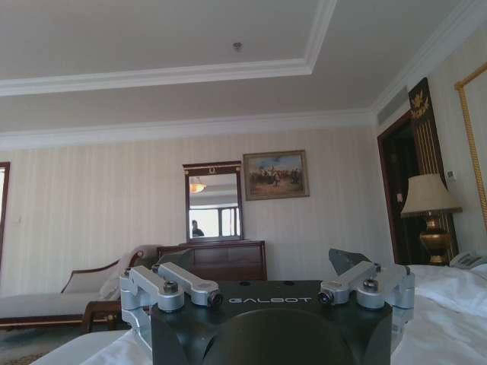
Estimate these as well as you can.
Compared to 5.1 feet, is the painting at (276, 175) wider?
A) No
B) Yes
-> A
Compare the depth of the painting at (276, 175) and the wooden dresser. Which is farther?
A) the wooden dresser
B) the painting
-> B
